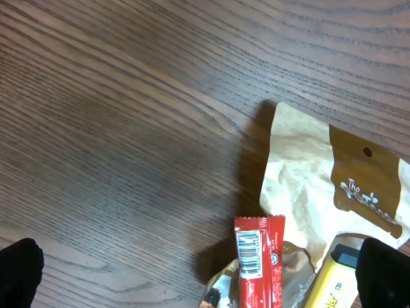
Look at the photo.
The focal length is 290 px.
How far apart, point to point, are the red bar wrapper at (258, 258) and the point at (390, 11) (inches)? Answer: about 7.9 inches
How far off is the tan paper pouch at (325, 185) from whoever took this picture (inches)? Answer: about 7.5 inches
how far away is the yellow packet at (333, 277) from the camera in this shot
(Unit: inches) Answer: about 7.7 inches
